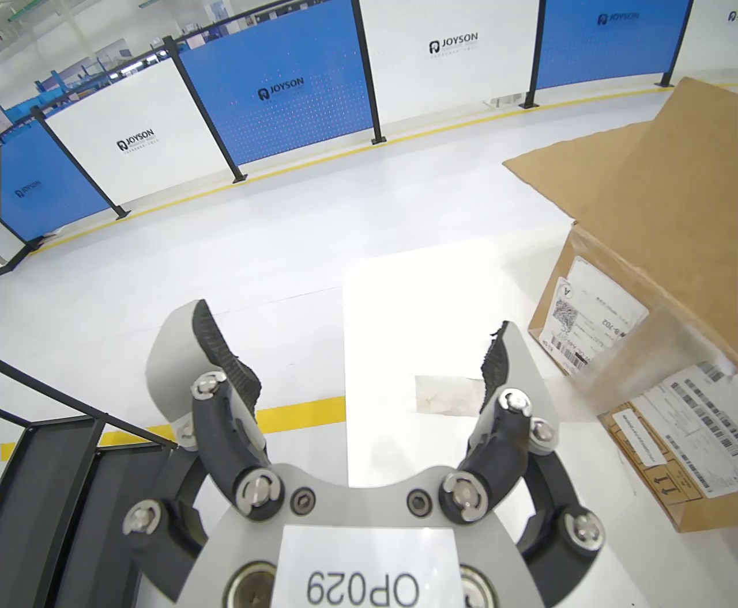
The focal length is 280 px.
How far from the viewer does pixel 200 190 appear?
8.941ft

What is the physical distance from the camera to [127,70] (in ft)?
6.702

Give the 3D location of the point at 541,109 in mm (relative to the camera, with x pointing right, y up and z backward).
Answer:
(1704, 1832, -2394)

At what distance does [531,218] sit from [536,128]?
133.7 cm

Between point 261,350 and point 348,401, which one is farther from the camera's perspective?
point 261,350

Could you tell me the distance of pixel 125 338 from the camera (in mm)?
1580

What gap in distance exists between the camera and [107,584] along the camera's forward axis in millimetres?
743

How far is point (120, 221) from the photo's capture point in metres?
2.694

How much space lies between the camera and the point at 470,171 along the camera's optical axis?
193.0 cm

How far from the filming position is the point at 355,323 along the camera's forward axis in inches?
17.24

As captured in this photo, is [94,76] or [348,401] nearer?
[348,401]

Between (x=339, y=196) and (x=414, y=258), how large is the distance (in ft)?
5.741

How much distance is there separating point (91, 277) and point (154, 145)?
1.338m

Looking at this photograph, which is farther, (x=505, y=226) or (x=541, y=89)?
(x=541, y=89)

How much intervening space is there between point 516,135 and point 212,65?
8.263ft

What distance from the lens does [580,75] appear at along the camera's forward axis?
2.304m

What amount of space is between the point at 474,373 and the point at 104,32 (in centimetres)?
346.5

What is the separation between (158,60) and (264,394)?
2.768 meters

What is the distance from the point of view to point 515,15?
1976 millimetres

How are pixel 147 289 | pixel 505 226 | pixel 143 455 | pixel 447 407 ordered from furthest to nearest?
pixel 147 289, pixel 505 226, pixel 143 455, pixel 447 407

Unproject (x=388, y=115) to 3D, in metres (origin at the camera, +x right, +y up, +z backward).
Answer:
(0.298, 1.763, -2.455)

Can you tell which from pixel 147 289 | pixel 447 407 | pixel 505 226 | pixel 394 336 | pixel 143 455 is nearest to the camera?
pixel 447 407

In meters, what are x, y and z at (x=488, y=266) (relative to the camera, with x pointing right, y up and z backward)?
(0.224, 0.072, -0.462)
